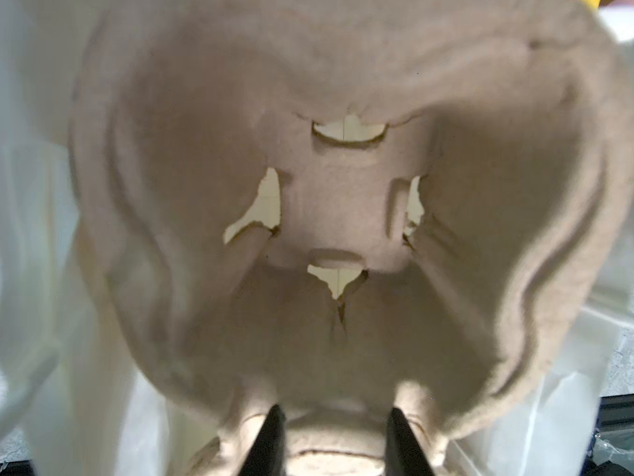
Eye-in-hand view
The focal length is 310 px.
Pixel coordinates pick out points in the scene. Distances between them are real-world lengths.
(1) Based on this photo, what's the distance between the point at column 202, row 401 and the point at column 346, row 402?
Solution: ~38 mm
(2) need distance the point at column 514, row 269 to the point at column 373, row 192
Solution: ~45 mm
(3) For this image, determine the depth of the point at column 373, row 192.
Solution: ~100 mm
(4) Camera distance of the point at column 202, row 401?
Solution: ~81 mm
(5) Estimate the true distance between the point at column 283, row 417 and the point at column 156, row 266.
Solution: ~52 mm
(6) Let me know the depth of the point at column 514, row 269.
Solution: ~69 mm
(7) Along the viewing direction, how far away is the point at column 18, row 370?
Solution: ~67 mm
